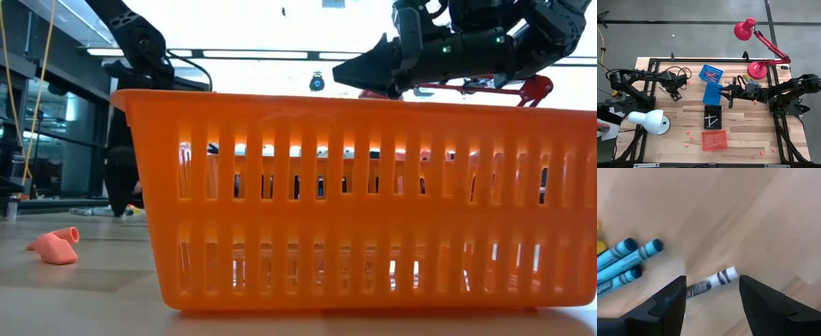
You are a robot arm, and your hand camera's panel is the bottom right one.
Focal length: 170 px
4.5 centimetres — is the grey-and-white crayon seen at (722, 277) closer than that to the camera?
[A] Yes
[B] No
[B]

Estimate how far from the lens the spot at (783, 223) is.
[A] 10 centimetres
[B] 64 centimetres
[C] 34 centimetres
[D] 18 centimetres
[A]

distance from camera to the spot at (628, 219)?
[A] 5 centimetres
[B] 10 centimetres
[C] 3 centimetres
[B]

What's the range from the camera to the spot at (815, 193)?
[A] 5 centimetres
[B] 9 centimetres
[B]

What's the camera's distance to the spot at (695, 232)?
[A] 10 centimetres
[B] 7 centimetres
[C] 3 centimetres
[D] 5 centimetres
[A]

